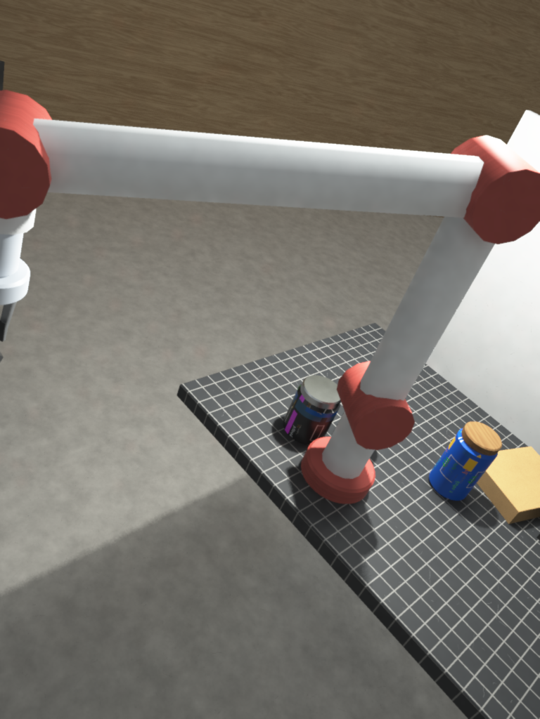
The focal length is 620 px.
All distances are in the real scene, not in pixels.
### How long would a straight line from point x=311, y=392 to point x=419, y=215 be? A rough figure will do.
441 cm

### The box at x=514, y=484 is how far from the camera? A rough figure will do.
110 cm

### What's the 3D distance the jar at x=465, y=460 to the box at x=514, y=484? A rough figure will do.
15 cm

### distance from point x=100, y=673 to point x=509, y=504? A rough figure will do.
113 cm

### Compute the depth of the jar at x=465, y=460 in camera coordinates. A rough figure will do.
101 cm

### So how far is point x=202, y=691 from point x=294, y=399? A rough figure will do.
102 cm

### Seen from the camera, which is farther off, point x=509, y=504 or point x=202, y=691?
Point x=202, y=691

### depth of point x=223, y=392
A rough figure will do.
110 cm

